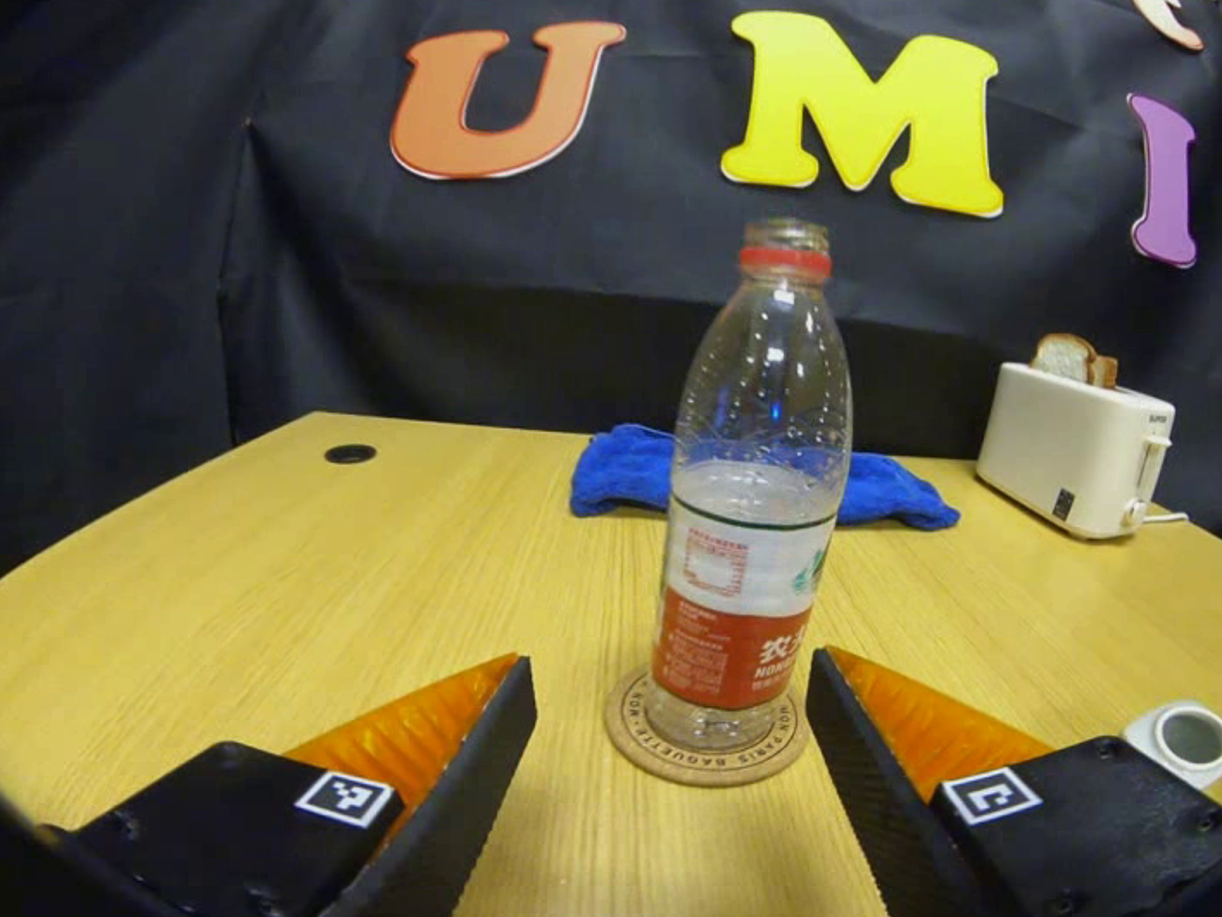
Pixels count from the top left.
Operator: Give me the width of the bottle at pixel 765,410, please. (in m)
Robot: Looks like 0.051 m.
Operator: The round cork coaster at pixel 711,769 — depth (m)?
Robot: I'd estimate 0.178 m.
